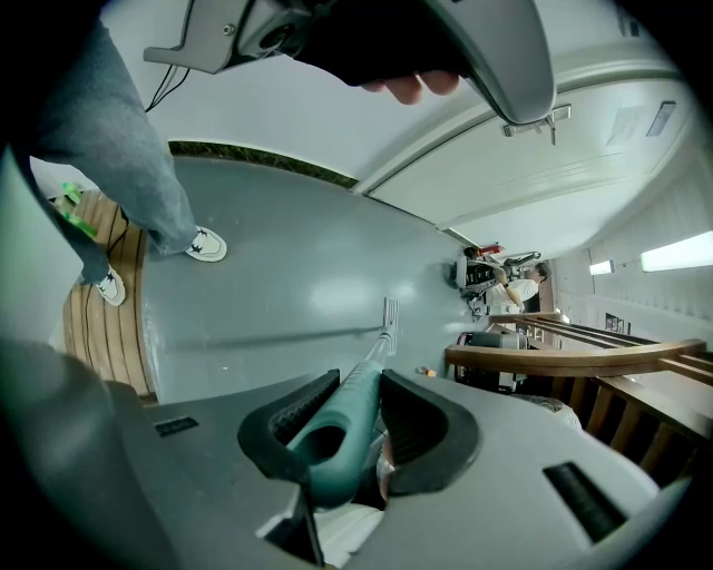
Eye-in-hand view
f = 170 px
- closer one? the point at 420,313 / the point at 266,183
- The point at 266,183.
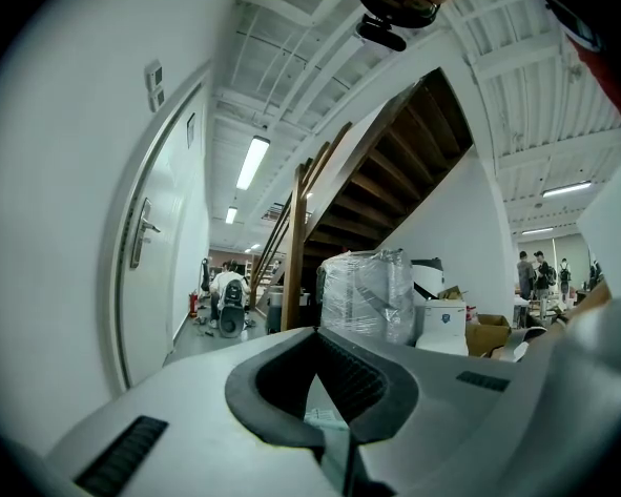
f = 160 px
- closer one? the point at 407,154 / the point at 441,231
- The point at 407,154.
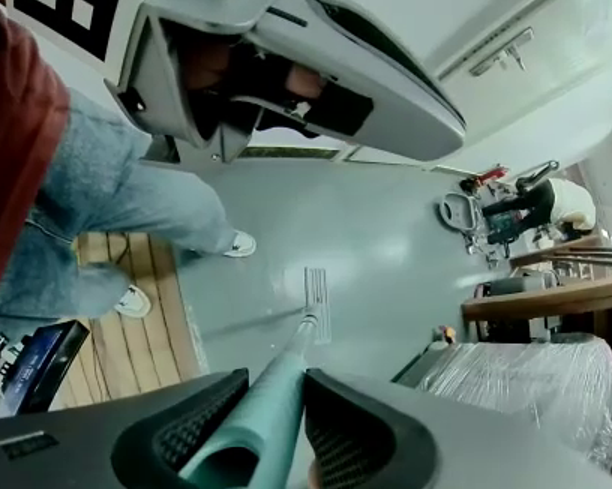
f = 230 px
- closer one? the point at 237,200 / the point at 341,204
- The point at 237,200.
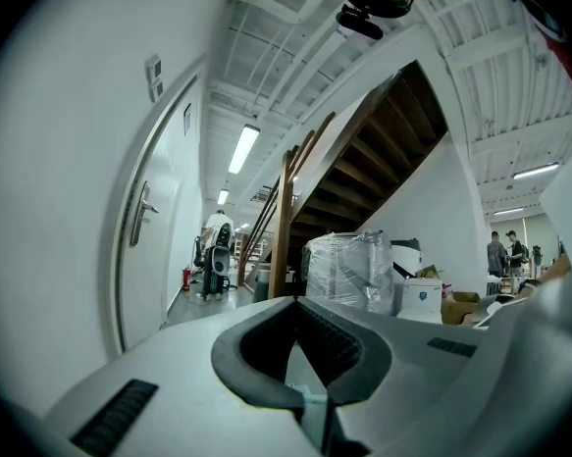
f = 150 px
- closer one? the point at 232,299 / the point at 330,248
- The point at 330,248.
